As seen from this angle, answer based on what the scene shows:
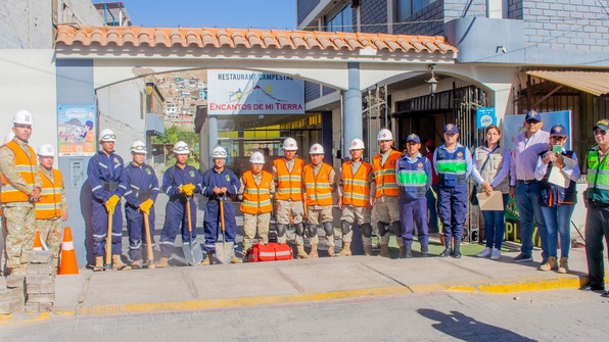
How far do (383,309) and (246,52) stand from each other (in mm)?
4573

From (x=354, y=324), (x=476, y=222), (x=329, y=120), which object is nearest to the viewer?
(x=354, y=324)

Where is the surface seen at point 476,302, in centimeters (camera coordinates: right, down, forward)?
(193, 148, 661)

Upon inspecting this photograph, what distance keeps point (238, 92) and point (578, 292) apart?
14544 millimetres

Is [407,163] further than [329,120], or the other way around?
[329,120]

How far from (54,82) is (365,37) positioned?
4826 millimetres

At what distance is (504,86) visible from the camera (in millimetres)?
10449

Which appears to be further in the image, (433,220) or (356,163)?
(433,220)

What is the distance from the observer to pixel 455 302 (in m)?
6.57

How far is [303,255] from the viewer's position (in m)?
8.97

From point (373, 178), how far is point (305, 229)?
148 centimetres

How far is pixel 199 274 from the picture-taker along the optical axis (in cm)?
778

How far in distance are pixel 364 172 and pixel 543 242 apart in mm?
2652

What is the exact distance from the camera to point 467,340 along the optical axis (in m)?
5.29

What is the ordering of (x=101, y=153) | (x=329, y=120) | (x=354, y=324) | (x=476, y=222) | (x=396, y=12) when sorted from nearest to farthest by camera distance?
(x=354, y=324), (x=101, y=153), (x=476, y=222), (x=396, y=12), (x=329, y=120)

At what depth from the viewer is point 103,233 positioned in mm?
8289

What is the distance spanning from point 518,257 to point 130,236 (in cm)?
558

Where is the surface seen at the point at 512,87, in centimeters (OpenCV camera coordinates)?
(372, -150, 1052)

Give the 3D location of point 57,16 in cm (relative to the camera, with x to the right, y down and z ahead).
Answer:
(-642, -401, 1547)

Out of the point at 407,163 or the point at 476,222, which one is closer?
the point at 407,163

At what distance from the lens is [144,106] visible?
3169 cm

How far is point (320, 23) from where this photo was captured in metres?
22.5

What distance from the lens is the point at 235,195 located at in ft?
29.1
